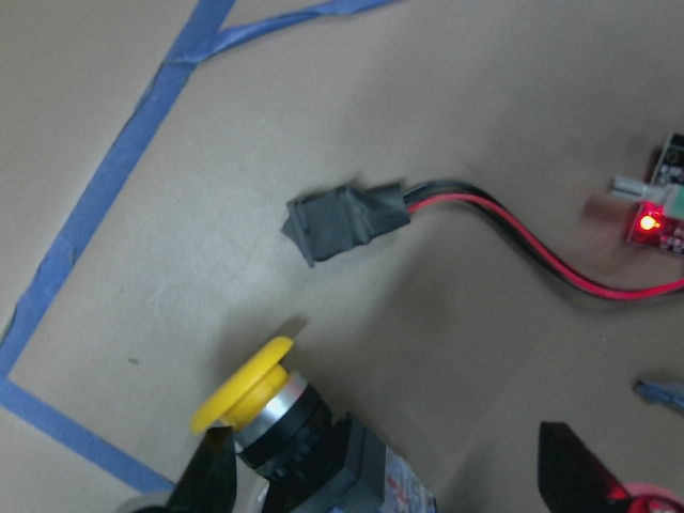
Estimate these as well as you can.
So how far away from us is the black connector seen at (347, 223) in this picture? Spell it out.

Fifteen centimetres.

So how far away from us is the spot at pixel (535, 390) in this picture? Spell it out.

Seventeen centimetres.

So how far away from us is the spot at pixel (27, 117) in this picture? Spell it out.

Sixteen centimetres.

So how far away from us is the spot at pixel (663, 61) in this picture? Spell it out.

Sixteen centimetres.

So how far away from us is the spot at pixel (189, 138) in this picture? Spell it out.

Sixteen centimetres.

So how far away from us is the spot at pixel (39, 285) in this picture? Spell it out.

Seventeen centimetres.

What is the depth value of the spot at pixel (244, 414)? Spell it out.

Fourteen centimetres.

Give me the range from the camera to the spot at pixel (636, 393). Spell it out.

Seventeen centimetres.

